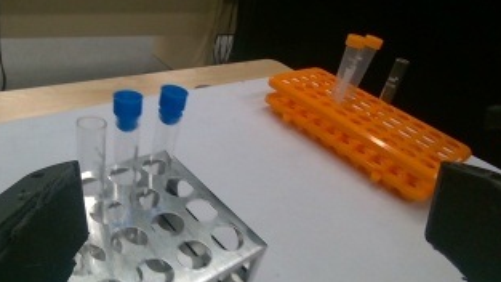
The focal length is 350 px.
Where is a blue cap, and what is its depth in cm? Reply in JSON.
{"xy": [128, 98], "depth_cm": 18.7}
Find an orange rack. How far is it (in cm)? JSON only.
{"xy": [384, 141], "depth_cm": 38.6}
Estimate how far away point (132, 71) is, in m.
2.076
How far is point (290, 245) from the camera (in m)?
0.300
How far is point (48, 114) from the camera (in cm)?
38.0
